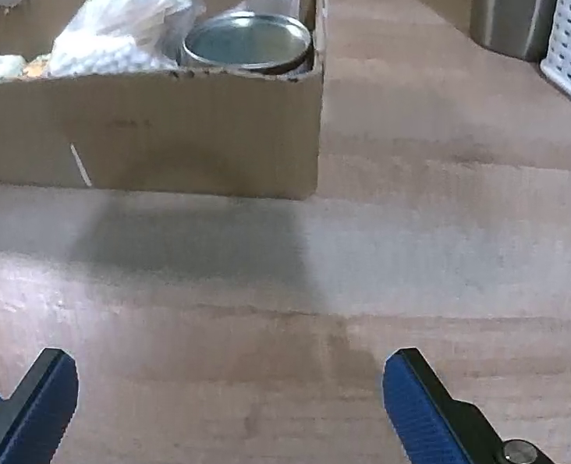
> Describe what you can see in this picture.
A gripper with two dark and blue fingers is over a wood-look surface, with an open cardboard box holding a round metal item and clear plastic at the top left, and parts of a metal container and a white perforated object at the top right.
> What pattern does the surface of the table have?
It has a wood-grain pattern with light and brownish streaks.
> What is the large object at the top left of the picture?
It is an open cardboard box with some things inside.
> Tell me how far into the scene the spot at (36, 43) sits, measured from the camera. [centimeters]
27.7 centimeters
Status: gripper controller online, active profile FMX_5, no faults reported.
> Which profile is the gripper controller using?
The active profile is FMX_5.
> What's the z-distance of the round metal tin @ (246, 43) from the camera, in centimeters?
19.2 centimeters
